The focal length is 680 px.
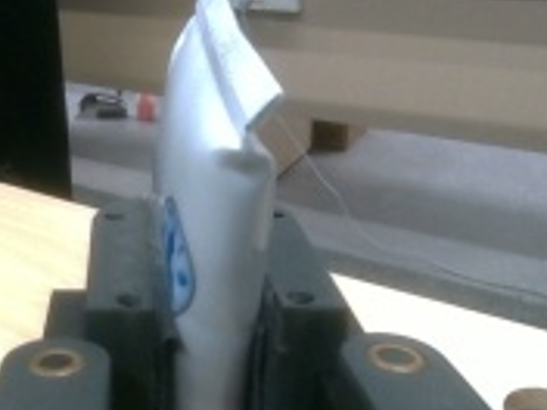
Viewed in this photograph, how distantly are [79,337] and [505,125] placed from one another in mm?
1584

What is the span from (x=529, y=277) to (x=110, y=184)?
118.7cm

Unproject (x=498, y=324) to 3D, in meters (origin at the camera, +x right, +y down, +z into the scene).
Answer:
(0.145, 0.080, 0.491)

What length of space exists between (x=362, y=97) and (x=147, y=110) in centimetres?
119.5

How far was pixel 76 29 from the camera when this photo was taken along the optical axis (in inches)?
74.02

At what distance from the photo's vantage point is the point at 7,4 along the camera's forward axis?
4.461ft

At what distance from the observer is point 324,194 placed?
2098mm

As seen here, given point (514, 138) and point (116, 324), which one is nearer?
point (116, 324)

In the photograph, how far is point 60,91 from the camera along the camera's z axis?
4.701 feet

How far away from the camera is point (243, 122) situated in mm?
73

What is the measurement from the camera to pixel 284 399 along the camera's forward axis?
0.080 metres

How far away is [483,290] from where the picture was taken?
1.686 metres

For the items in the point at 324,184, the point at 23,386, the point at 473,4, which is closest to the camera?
the point at 23,386

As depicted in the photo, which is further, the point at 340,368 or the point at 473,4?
the point at 473,4

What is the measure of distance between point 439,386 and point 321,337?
0.013m

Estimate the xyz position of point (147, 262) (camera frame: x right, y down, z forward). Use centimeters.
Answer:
(-1.6, 0.7, 8.5)

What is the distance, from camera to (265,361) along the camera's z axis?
0.081m

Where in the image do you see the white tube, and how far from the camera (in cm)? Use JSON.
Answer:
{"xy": [216, 128], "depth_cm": 7.5}
